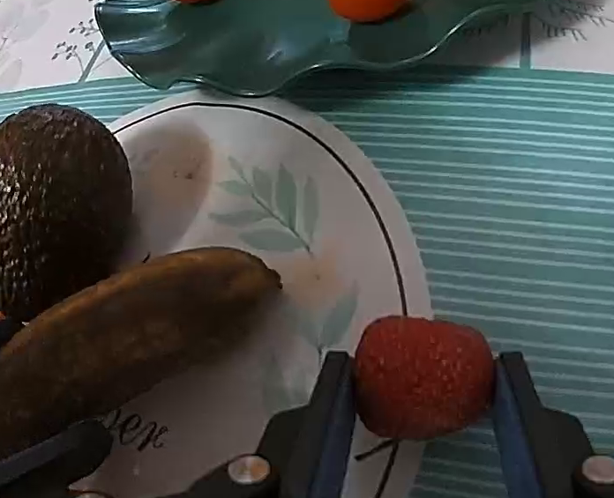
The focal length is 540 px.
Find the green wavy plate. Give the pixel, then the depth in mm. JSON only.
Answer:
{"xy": [280, 33], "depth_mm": 194}

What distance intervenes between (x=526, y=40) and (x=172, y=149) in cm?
13.4

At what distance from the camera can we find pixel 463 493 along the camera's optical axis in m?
0.118

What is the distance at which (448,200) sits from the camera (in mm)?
149

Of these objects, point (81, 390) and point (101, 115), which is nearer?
point (81, 390)

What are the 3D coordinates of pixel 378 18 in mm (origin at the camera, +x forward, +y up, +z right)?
(174, 80, 22)

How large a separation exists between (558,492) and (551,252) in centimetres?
7.7

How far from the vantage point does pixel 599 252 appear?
127 mm

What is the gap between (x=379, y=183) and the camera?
15.9 cm

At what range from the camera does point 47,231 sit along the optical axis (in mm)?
150

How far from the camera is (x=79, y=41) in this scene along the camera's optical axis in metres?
0.267

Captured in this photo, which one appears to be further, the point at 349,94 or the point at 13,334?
the point at 349,94

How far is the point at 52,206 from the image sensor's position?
150 mm

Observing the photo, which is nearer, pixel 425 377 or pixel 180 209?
pixel 425 377

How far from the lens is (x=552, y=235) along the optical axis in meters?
0.133

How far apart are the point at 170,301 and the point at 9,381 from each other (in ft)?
0.174

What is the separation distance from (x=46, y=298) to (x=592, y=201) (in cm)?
16.8

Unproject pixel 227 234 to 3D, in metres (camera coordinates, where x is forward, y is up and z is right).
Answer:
(0.174, 0.005, -0.026)

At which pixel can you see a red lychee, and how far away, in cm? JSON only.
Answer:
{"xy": [423, 375], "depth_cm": 10.5}
